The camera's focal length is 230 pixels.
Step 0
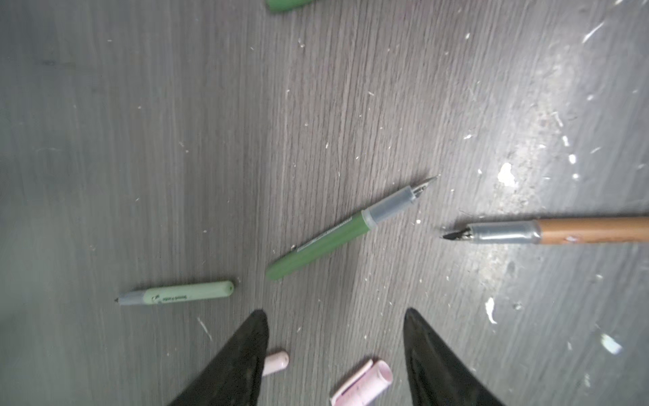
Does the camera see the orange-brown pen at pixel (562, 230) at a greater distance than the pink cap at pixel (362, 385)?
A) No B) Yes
A
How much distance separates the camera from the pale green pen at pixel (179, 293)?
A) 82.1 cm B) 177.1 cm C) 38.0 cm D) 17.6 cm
D
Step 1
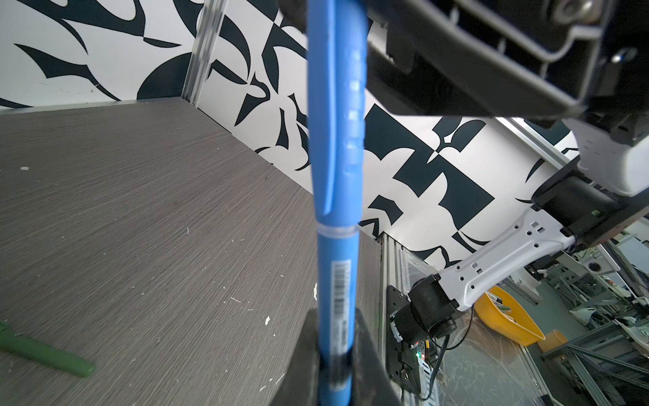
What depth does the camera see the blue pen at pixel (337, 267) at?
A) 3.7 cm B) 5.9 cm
B
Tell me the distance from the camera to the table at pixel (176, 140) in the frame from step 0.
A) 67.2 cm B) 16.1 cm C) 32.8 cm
B
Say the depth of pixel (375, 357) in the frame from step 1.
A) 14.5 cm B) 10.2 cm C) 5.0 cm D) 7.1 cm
D
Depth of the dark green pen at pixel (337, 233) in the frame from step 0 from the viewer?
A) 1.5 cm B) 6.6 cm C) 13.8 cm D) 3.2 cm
C
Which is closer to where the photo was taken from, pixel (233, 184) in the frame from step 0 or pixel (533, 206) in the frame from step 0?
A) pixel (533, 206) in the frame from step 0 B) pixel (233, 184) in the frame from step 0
A
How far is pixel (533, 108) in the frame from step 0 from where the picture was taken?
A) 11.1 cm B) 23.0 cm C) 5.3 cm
A
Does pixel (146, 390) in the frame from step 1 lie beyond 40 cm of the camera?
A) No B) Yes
A
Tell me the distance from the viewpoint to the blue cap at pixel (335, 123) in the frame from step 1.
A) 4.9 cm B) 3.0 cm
A
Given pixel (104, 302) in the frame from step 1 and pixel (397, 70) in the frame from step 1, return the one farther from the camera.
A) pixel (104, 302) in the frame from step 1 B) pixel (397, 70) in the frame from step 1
A
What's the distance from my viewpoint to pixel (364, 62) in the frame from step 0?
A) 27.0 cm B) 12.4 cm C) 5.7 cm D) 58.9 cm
B
